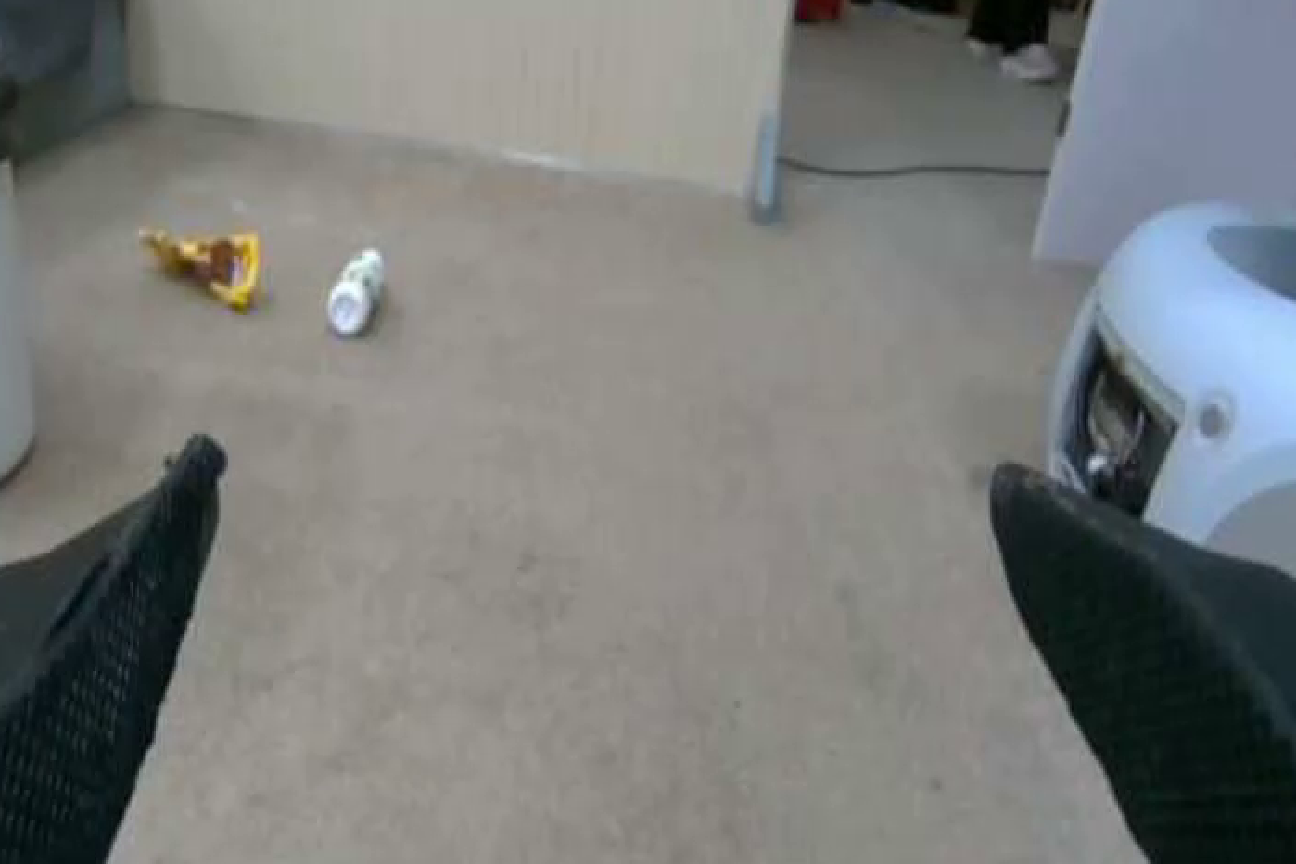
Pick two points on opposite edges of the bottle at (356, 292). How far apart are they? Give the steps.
Physical size ≈ 11.3 cm
Endpoints: (336, 334), (377, 251)
Apparent size = √((377 − 336)² + (334 − 251)²) = 93 px
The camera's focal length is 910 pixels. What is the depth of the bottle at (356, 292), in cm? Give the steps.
Depth = focal length × physical size ÷ apparent size = 910 × 11.3 ÷ 93 = 110.6 cm
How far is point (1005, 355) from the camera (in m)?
1.161
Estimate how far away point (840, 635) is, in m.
0.715
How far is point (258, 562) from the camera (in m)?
0.729
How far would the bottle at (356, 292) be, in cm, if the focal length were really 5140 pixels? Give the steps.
Depth = focal length × physical size ÷ apparent size = 5140 × 11.3 ÷ 93 = 624.5 cm
